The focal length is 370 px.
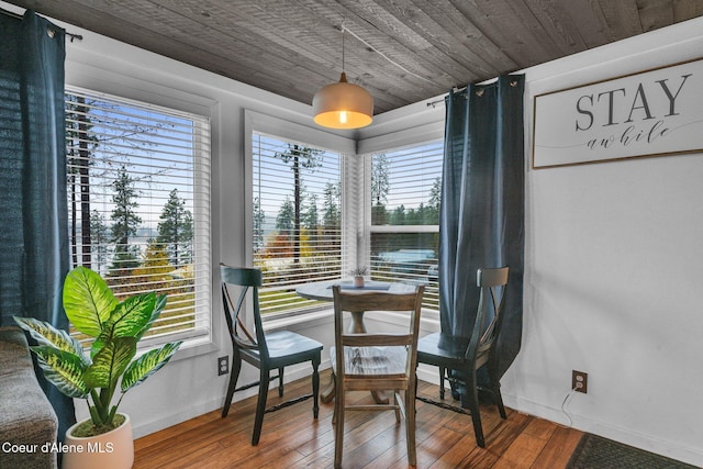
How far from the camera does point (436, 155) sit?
3.11 m

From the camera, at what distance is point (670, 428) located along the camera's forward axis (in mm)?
1953

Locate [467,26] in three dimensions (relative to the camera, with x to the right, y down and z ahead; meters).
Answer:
(0.62, -1.11, 1.95)

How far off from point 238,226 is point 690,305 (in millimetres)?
2727

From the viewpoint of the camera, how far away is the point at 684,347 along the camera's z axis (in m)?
1.92

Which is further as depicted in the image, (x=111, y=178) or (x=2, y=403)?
(x=111, y=178)

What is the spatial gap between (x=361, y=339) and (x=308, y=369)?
150cm

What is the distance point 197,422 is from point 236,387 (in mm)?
344

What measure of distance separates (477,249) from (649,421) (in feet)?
4.30

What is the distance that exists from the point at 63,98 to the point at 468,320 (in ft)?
8.90

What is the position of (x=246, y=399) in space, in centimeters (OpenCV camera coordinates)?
(-76, 119, 265)

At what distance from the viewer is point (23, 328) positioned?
1619 mm

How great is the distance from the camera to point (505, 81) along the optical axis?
8.08 ft

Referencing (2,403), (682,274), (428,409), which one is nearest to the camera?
(2,403)

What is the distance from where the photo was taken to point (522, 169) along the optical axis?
2.44 m

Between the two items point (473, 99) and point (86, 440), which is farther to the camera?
point (473, 99)

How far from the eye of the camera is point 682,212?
1.94 m

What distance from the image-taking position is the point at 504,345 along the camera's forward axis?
8.02 feet

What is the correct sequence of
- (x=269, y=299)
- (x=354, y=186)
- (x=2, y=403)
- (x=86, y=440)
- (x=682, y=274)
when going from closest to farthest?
(x=2, y=403)
(x=86, y=440)
(x=682, y=274)
(x=269, y=299)
(x=354, y=186)

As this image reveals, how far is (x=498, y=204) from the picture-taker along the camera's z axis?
8.11 feet

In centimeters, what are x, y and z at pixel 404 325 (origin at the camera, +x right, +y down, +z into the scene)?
(46, 79, 317)

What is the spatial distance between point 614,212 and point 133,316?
8.57ft

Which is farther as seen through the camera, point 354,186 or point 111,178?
point 354,186
